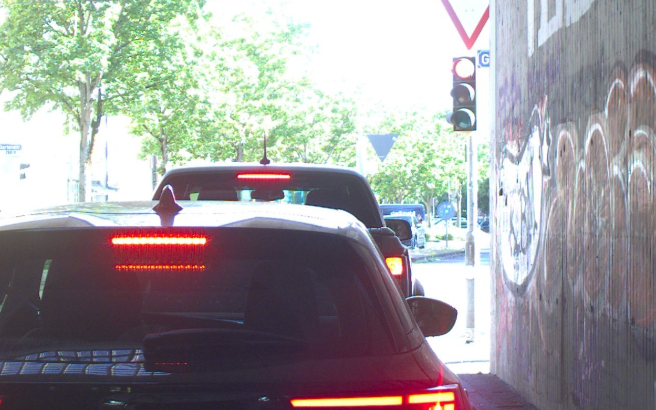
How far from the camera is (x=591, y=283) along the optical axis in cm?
1147

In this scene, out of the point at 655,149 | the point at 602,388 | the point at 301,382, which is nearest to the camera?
the point at 301,382

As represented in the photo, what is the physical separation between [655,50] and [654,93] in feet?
0.72

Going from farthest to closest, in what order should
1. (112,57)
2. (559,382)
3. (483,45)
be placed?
(112,57) → (483,45) → (559,382)

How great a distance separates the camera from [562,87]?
12.7 meters

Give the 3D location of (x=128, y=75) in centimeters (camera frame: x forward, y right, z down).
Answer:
(5909, -653, -422)

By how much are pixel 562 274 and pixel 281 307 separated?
26.9 ft

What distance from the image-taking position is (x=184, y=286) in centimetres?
476

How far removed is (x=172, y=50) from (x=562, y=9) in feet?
144

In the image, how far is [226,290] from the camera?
470 cm

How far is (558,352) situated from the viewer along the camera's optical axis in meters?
12.7

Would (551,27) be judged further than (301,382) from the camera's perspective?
Yes

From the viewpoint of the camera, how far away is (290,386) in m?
4.38

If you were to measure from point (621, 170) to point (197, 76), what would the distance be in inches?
2087

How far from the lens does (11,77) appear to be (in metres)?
55.9

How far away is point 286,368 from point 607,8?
6845 millimetres

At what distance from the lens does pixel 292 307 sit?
4.75m

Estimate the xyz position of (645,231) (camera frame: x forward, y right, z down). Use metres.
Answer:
(9.73, 1.71, 0.14)

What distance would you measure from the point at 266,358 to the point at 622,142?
20.7ft

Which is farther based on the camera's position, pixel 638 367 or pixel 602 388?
pixel 602 388

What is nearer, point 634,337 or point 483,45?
point 634,337

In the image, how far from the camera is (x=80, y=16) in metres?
58.1

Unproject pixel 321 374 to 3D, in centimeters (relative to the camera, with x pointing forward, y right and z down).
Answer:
(452, -2, 42)
